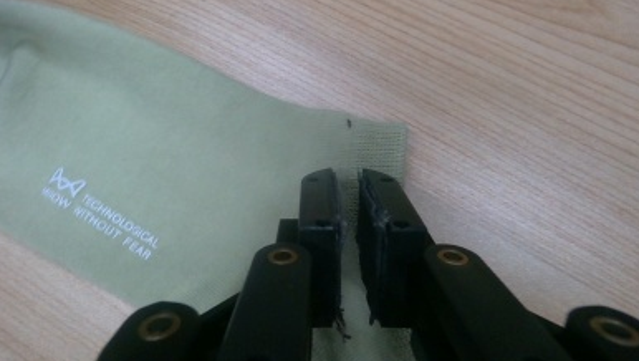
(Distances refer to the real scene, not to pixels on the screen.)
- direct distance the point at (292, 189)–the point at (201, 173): 25 mm
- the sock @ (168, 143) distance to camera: 98 mm
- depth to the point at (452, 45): 130 mm
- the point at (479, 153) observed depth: 121 mm
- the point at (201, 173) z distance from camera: 96 mm
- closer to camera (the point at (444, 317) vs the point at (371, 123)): The point at (444, 317)
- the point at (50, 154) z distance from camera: 98 mm
